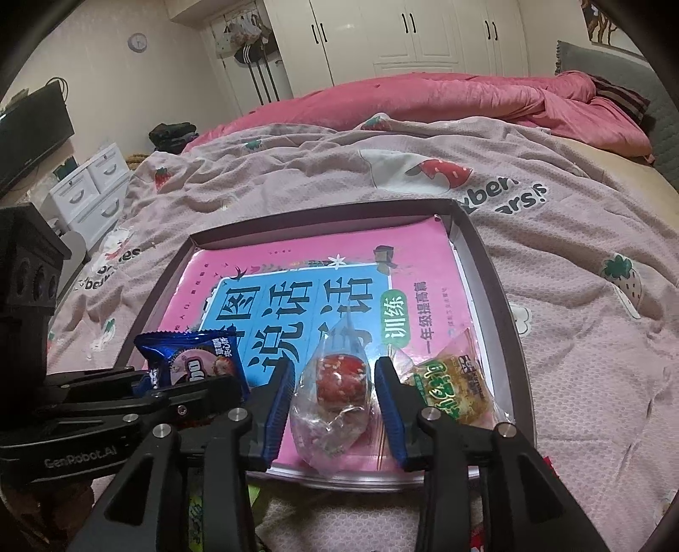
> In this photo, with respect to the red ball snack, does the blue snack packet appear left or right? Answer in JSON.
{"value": "left"}
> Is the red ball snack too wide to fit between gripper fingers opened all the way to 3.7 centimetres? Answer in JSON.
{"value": false}
